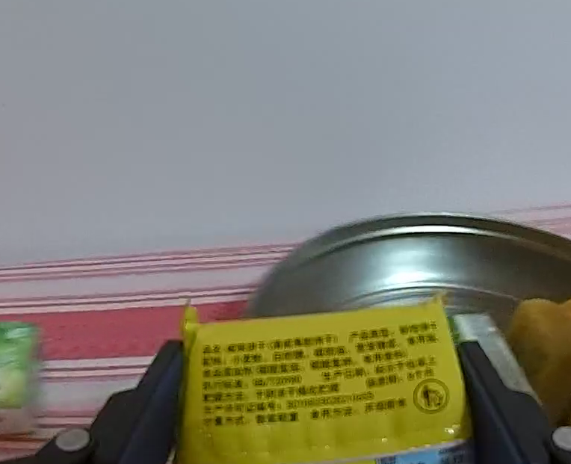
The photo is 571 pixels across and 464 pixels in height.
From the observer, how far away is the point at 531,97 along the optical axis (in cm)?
40.8

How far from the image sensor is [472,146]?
1.371 ft

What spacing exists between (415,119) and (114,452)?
1.229 feet

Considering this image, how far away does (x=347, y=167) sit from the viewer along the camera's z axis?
0.397m

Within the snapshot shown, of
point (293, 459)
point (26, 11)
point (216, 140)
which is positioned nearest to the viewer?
point (293, 459)

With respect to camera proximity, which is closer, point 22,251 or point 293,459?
point 293,459

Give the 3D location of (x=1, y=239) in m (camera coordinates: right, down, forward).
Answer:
(-0.258, 0.008, 0.356)

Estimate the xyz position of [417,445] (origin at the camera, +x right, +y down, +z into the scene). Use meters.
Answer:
(0.027, 0.045, 0.086)

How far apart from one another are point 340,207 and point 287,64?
14.4 centimetres

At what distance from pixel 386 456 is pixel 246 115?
303 millimetres

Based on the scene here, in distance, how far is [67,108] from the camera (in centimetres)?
31.2

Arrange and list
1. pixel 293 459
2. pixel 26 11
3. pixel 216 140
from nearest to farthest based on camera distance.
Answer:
1. pixel 293 459
2. pixel 26 11
3. pixel 216 140

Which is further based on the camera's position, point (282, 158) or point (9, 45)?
point (282, 158)

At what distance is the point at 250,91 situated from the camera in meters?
0.340

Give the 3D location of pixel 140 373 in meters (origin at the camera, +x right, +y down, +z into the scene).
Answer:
(-0.091, 0.088, 0.267)

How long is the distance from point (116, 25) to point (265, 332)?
0.274 meters

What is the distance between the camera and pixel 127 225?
378 millimetres

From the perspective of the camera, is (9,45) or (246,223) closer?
(9,45)

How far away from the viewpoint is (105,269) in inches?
14.41

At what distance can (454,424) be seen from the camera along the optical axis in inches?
3.44

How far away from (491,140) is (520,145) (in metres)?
0.044

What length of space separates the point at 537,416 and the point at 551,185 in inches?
19.28

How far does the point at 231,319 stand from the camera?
0.317 m
